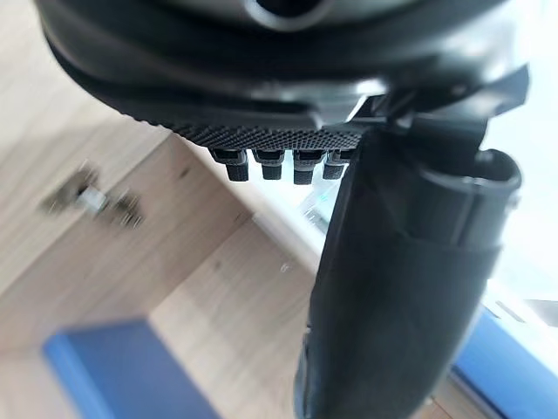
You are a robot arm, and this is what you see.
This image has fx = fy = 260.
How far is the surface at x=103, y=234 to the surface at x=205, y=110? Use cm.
29.8
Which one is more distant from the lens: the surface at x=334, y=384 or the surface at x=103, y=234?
surface at x=103, y=234
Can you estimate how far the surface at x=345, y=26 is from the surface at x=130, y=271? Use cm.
40.7
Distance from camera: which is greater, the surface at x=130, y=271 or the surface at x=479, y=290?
surface at x=130, y=271
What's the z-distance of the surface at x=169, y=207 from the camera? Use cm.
32.4
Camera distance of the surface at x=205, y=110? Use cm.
5.1
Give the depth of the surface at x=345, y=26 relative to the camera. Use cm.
3.8
